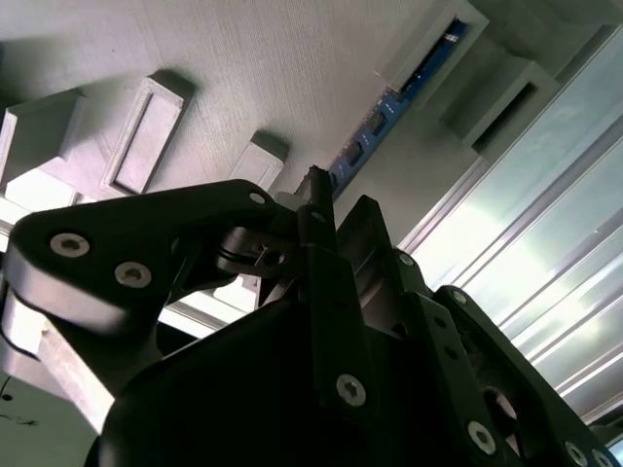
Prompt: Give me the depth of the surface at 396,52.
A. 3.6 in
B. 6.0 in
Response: B

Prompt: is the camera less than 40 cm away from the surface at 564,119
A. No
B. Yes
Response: B

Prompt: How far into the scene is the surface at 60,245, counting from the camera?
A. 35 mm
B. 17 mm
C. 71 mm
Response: C

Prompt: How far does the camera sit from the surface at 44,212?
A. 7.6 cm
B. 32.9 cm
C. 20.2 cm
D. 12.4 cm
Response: A

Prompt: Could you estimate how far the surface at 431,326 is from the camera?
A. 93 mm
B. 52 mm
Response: A

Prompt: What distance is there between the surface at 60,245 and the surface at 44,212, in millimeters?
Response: 11 mm

